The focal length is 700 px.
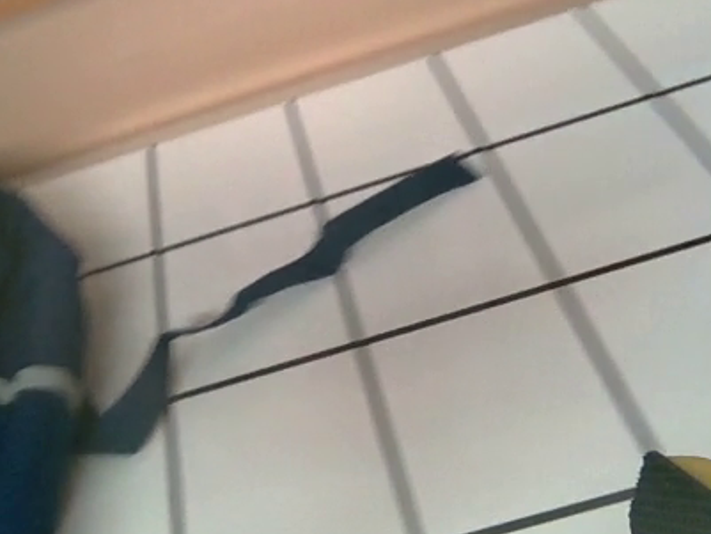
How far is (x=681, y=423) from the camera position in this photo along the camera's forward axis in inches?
11.75

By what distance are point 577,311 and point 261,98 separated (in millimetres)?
258

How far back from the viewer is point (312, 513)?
300 millimetres

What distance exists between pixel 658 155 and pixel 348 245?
170 millimetres

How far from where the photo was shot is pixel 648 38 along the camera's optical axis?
44.0 cm

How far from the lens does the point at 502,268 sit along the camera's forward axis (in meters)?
0.357

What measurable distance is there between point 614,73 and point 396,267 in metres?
0.184

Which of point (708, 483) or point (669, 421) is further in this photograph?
point (669, 421)

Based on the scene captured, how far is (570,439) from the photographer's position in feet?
0.991

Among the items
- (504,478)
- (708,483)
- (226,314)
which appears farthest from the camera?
(226,314)

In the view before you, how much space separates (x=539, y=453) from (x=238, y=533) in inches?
5.17

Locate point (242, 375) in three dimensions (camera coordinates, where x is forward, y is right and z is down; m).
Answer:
(0.347, -0.057, 0.054)

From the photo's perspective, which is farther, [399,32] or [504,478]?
[399,32]

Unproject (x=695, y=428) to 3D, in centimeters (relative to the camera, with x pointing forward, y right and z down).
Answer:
(29.7, 13.5, 6.4)

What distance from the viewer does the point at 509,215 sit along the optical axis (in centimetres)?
37.7

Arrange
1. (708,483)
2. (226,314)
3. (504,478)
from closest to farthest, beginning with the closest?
1. (708,483)
2. (504,478)
3. (226,314)

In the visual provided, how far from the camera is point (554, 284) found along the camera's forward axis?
0.349 meters

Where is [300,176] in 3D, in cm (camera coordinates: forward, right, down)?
(42.2, -3.4, -5.5)

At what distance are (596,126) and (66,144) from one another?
0.351 meters

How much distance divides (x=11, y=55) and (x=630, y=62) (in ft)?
1.269

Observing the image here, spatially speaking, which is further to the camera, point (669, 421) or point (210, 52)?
point (210, 52)

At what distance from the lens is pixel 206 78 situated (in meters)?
0.477

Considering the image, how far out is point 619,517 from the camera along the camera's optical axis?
0.281 m
